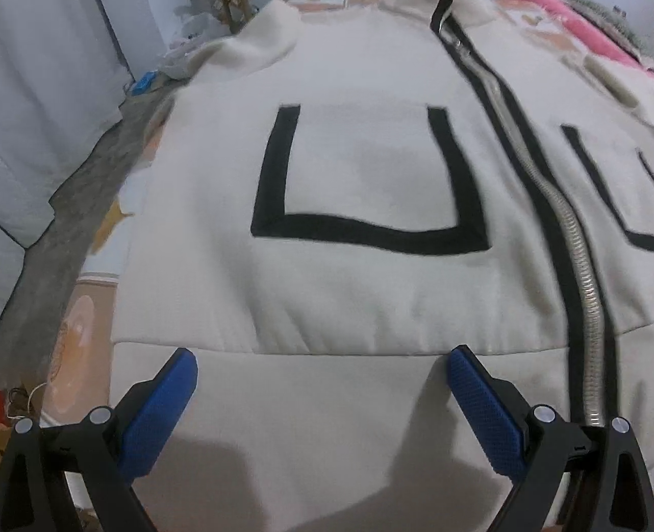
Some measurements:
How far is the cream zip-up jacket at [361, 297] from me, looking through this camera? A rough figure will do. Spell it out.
thirteen centimetres
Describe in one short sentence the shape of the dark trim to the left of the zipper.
The dark trim forms a squared U shape that is open at the top.
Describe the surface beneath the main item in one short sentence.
It is lying on a bed-like surface with a patterned cover in white, peach and orange.
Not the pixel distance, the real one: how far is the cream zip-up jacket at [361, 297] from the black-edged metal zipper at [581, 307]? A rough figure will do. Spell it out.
eleven centimetres
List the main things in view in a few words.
Cream zip-up jacket, patterned cover, pale curtain, grey floor, gripper fingers with blue pads.
